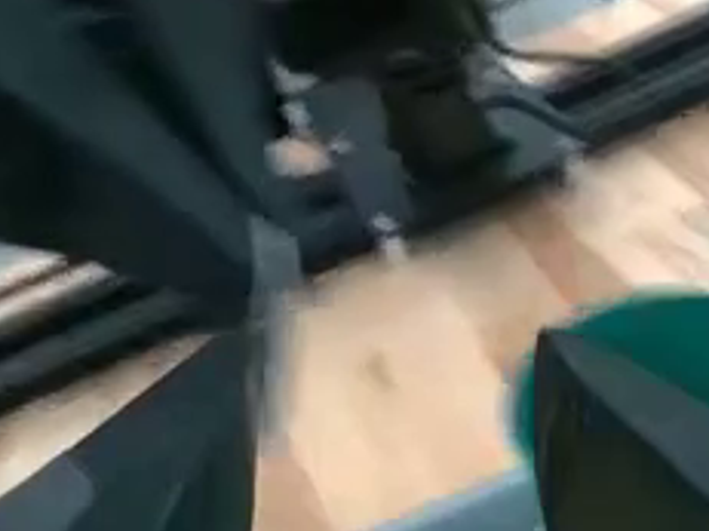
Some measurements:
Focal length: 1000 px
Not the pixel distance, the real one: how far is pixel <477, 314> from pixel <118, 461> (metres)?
0.419 metres

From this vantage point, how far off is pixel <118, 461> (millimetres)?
74 millimetres

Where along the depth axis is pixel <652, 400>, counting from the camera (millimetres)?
88 millimetres

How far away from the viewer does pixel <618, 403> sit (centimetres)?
8.6 centimetres

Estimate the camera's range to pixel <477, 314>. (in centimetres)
48.6 centimetres

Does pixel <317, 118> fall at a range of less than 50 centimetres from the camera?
No

